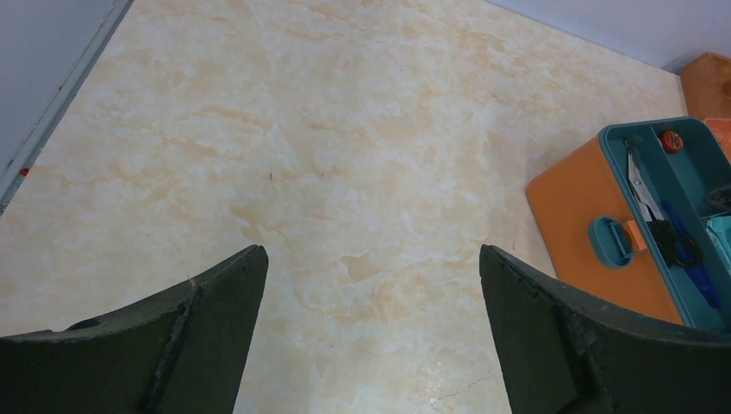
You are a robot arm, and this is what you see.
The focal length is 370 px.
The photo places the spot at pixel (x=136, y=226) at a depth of 0.348 m.
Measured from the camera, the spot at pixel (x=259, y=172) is 0.396 m away.
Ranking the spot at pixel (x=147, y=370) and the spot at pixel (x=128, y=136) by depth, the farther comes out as the spot at pixel (x=128, y=136).
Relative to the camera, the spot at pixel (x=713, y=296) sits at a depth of 0.350 m.
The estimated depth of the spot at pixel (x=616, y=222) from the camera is 0.340 m.
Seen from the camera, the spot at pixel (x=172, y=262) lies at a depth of 0.345 m.
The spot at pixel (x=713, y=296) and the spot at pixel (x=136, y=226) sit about 0.550 m from each other.
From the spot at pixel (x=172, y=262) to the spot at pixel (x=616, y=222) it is 0.413 m.
